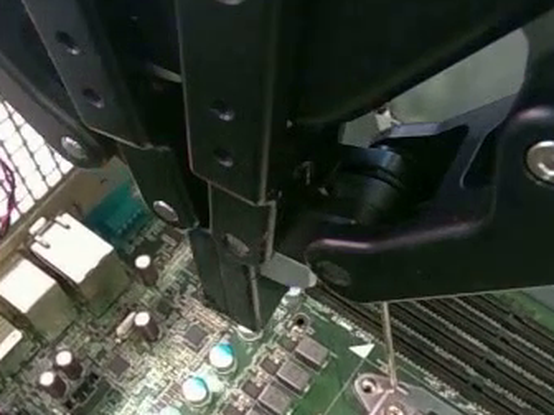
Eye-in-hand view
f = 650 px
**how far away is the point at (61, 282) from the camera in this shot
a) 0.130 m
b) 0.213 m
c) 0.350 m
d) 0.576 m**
b)

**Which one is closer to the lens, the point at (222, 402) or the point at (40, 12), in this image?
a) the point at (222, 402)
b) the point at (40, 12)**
b)

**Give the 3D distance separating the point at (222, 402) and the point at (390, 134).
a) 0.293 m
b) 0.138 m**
b)

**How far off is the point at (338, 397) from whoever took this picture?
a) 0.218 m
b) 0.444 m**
a)

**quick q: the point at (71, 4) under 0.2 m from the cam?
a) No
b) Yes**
b)

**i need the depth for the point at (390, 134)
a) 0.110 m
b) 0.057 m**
a)

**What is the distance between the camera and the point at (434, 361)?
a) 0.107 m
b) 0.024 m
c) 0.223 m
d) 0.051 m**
c)

